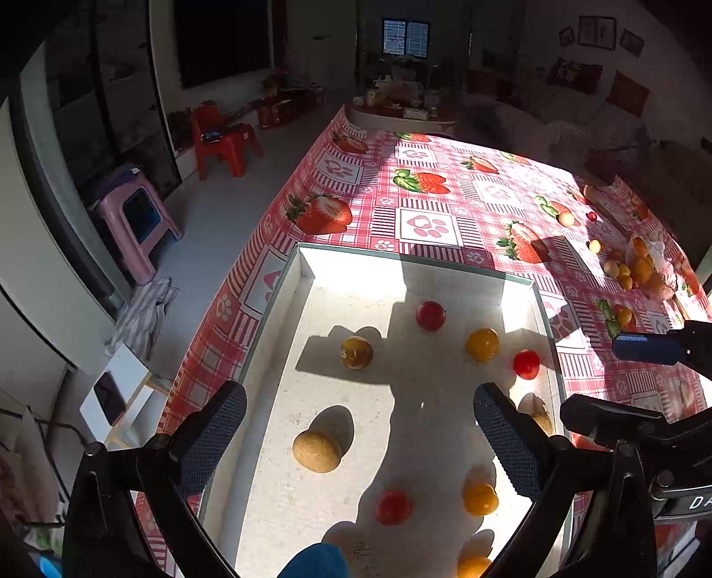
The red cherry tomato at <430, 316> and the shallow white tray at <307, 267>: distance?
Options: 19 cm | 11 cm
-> 11 cm
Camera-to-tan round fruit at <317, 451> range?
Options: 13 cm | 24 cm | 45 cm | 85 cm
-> 13 cm
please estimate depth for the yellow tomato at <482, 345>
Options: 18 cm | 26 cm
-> 18 cm
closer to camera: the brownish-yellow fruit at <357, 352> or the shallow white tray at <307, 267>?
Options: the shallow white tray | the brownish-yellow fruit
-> the brownish-yellow fruit
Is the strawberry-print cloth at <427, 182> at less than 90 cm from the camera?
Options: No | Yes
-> Yes
